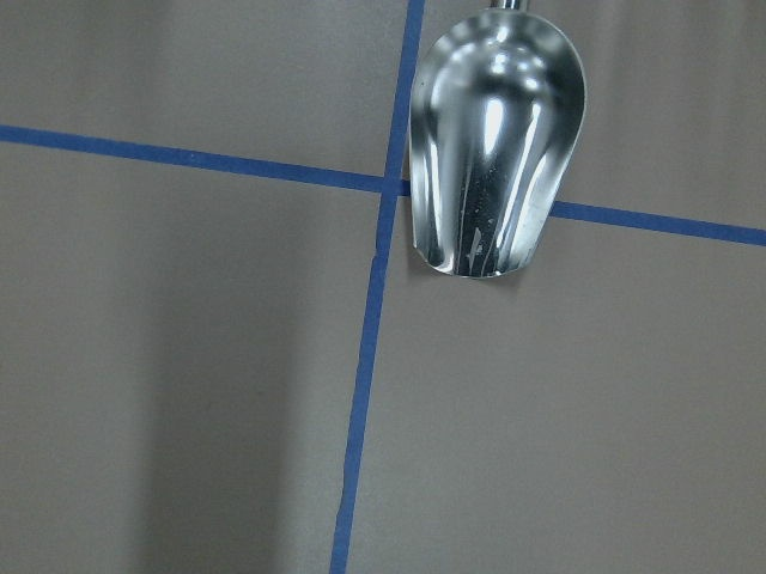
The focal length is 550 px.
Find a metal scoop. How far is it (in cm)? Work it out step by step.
Pixel: (496, 145)
Edges: (408, 131), (575, 146)
Size in the image = √((575 − 408)² + (146 − 131)²) = 168 px
Actual size ≈ 9.5 cm
Depth = focal length × actual size ÷ size in the image = 550 × 9.5 ÷ 168 = 31.1 cm
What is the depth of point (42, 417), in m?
0.34
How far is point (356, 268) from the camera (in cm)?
34.3
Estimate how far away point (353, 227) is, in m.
0.34
